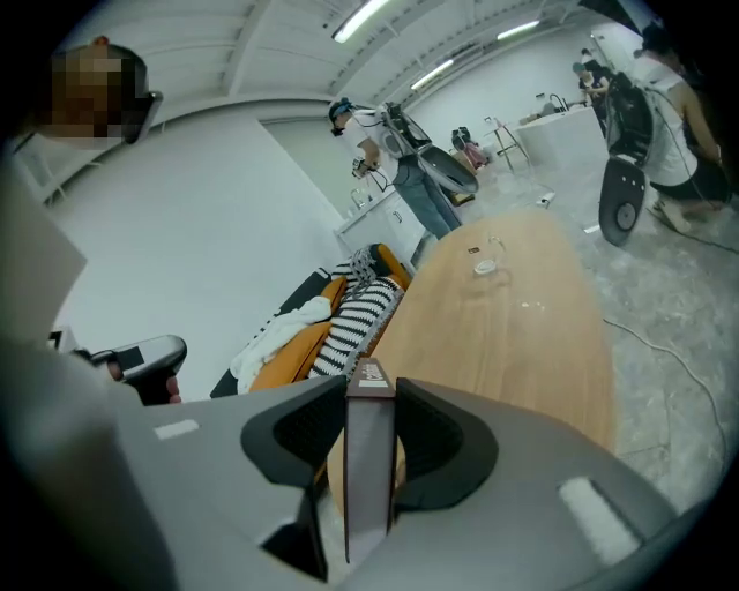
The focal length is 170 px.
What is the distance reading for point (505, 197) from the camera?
1638 mm

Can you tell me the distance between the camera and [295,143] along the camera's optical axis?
1656mm

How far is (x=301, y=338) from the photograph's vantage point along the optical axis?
0.845 m

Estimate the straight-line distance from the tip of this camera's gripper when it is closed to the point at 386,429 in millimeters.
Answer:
35

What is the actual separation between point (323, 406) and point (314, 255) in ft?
4.988

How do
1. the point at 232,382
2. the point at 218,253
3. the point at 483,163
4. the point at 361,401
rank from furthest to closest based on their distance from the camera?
the point at 483,163 > the point at 218,253 > the point at 232,382 > the point at 361,401

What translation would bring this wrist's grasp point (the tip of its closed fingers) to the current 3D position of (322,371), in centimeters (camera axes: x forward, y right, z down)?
(61.1, -20.5, 28.2)

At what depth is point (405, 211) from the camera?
69.58 inches

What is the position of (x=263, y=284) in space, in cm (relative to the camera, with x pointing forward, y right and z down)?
(114.2, -76.5, -6.7)

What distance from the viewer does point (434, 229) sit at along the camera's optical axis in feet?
4.105

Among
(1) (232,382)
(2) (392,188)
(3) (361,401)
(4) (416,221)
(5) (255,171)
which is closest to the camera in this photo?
(3) (361,401)

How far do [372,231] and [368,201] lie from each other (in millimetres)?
748

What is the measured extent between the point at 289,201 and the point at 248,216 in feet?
1.331

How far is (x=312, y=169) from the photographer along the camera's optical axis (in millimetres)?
1729

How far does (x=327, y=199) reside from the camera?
1705mm

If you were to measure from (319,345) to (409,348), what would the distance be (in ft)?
1.856

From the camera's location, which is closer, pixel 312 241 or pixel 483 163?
pixel 312 241

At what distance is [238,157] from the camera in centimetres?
110.4

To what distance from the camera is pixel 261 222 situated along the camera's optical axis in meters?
1.204

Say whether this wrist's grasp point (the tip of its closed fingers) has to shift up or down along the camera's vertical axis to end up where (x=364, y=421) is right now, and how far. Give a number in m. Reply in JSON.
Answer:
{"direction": "down", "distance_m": 0.020}

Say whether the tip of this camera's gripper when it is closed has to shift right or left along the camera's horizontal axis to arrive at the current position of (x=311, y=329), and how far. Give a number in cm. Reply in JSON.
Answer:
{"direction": "left", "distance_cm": 31.1}

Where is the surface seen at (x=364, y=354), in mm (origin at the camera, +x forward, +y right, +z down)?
(753, -33, 268)

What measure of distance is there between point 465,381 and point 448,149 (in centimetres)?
498.1

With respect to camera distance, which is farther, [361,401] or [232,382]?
[232,382]

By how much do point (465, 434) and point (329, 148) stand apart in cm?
294.3

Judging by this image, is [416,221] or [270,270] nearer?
[270,270]

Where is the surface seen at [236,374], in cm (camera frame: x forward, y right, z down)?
(82.1, -78.1, 46.5)
